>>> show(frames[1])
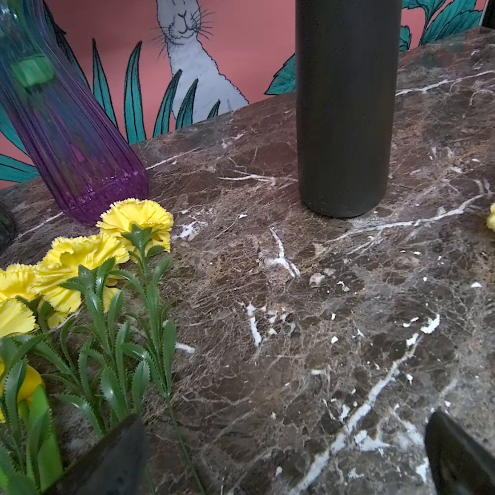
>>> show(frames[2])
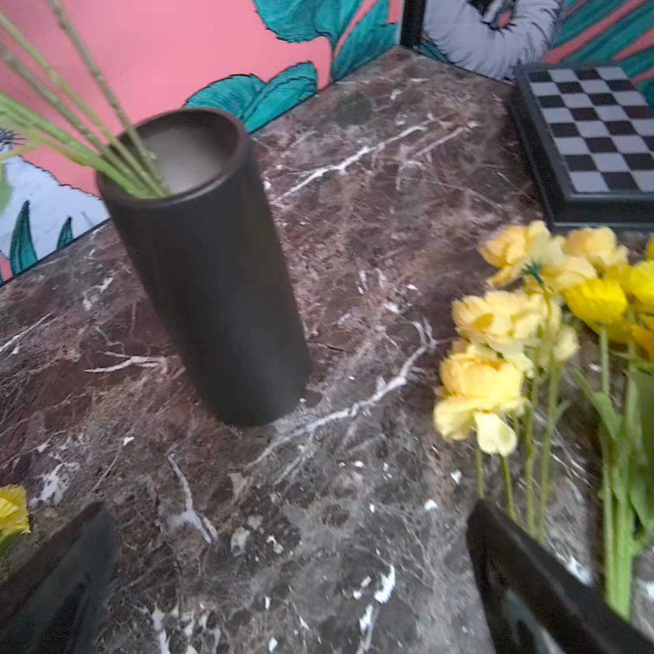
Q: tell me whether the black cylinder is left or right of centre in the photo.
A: left
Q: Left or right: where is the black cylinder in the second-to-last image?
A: right
